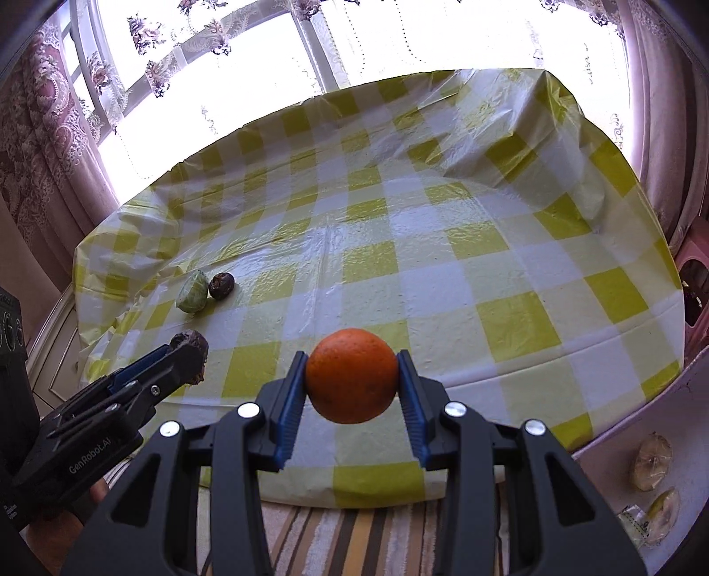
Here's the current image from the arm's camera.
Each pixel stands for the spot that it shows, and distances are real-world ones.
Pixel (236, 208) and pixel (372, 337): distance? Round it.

0.52 m

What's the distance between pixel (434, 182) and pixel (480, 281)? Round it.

0.21 m

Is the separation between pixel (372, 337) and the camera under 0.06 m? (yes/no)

no

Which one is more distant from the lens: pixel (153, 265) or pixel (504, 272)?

pixel (153, 265)

